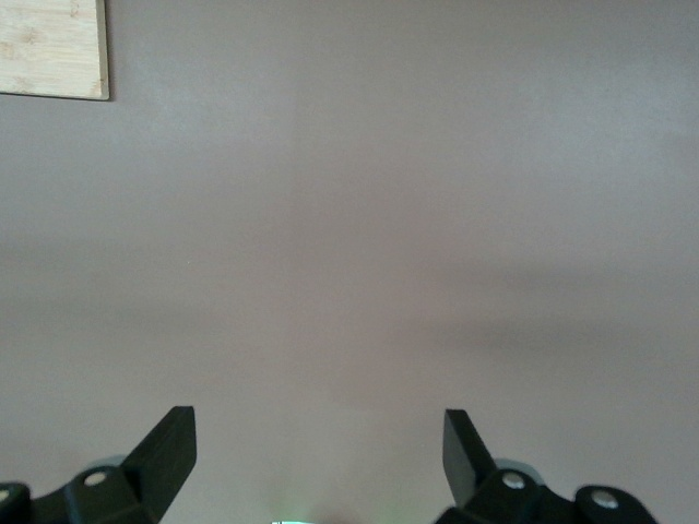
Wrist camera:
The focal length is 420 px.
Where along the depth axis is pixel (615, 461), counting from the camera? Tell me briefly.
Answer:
Around 629 mm.
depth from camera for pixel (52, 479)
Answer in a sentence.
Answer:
I'd estimate 661 mm.
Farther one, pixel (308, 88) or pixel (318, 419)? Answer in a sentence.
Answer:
The more distant is pixel (318, 419).
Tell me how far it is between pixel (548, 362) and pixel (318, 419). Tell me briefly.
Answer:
343 mm or so.
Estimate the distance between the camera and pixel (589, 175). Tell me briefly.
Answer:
Roughly 540 mm from the viewpoint.
